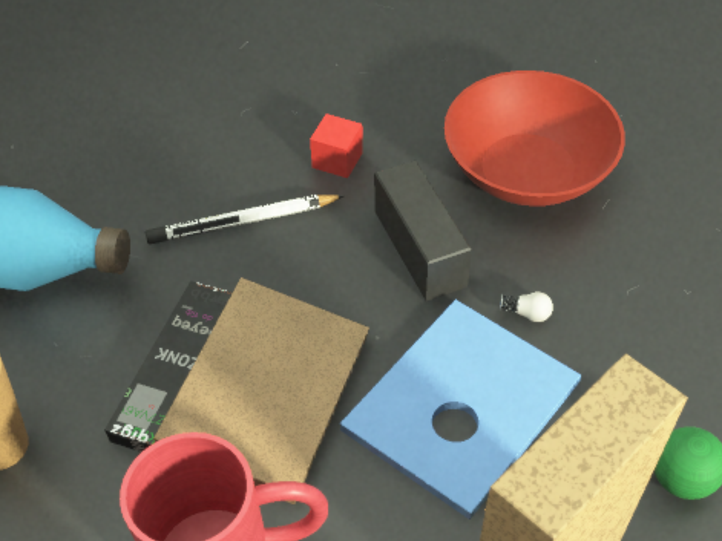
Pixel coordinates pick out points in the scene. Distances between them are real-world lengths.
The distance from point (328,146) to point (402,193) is 8.2 centimetres.
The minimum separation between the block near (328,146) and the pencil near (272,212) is 2.2 centimetres.
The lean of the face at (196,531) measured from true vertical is 90 deg.
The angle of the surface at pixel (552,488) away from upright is 90 deg.
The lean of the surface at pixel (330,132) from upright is 90 deg.
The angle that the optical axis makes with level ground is 51 deg.
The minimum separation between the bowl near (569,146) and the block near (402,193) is 2.6 centimetres.
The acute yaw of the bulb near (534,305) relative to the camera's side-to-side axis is 10 deg.
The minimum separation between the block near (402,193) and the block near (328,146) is 4.0 centimetres.
